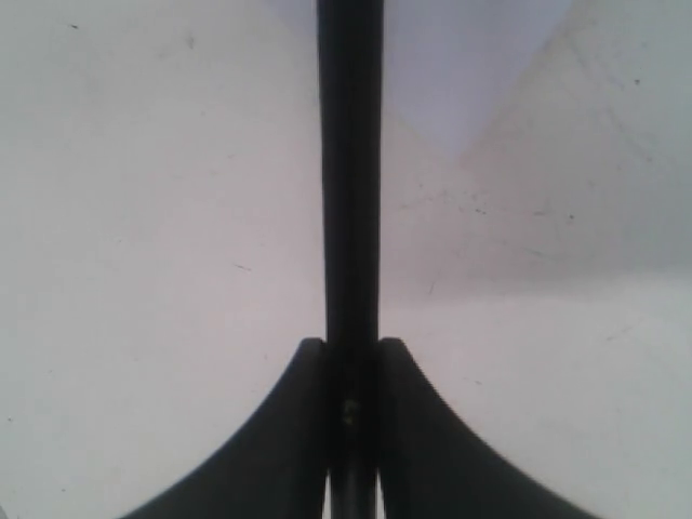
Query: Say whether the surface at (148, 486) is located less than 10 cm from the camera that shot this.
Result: No.
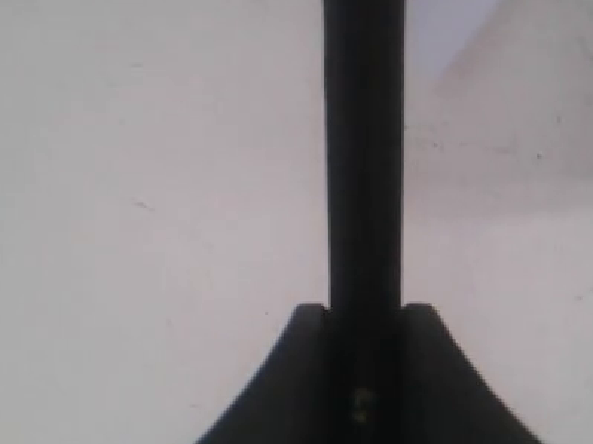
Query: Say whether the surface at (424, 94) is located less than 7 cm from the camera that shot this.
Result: No.
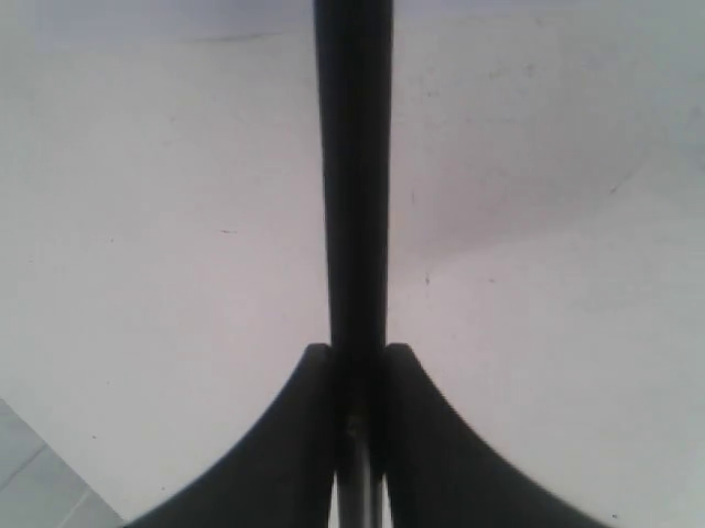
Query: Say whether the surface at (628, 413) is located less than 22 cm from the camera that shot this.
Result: Yes.
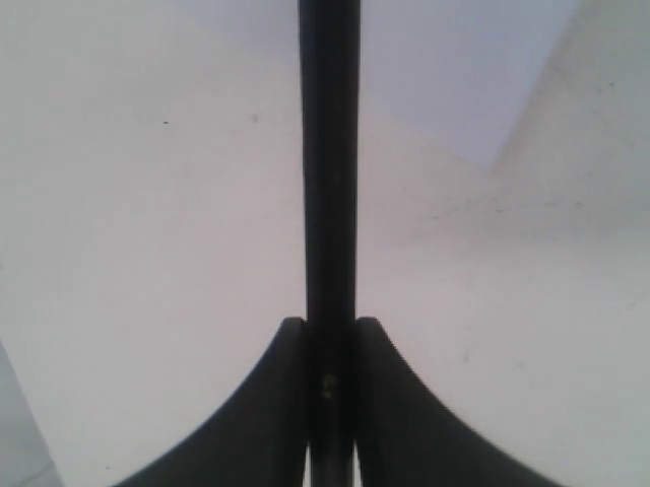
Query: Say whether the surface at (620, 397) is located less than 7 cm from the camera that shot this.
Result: No.
